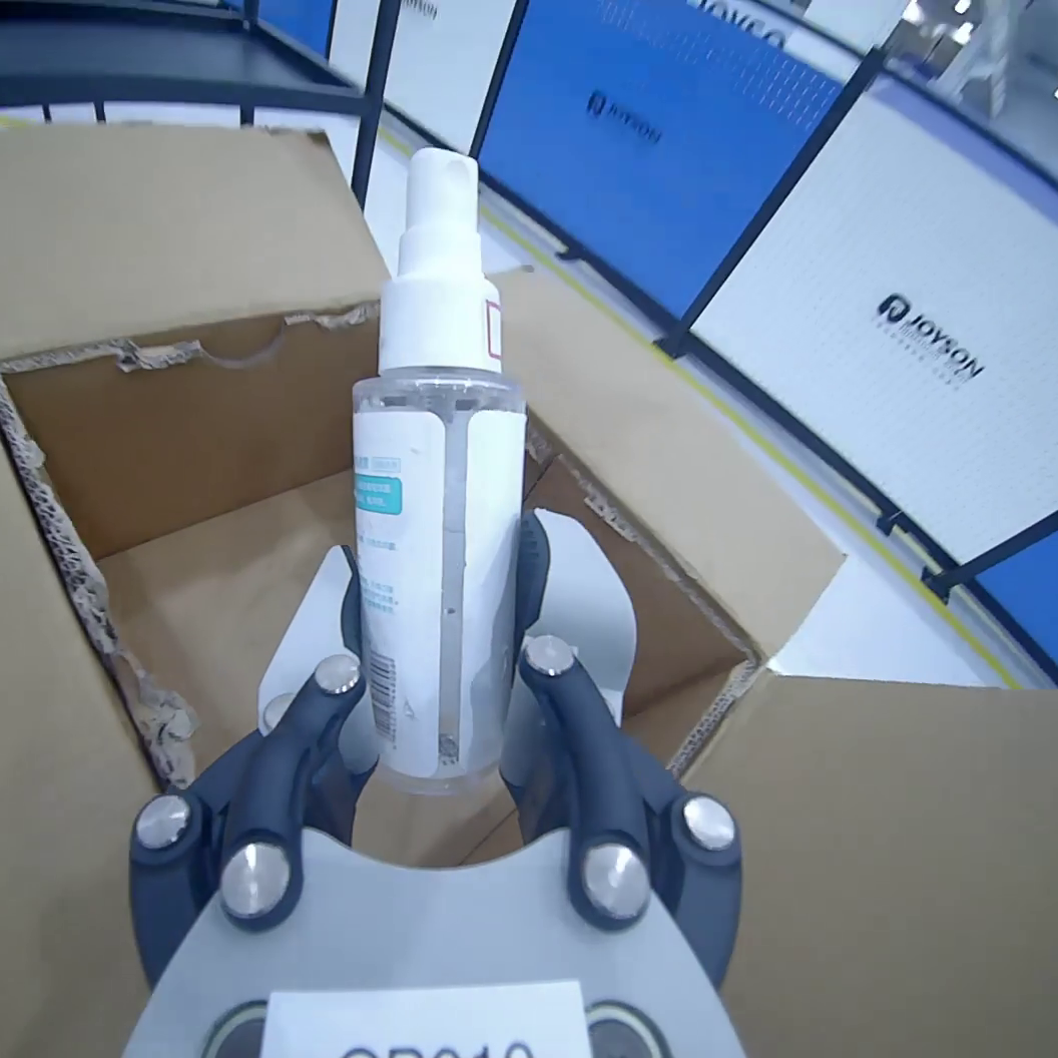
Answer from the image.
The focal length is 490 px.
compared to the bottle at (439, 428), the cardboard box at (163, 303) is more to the left in this shot.
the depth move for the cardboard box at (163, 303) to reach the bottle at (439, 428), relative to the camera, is closer
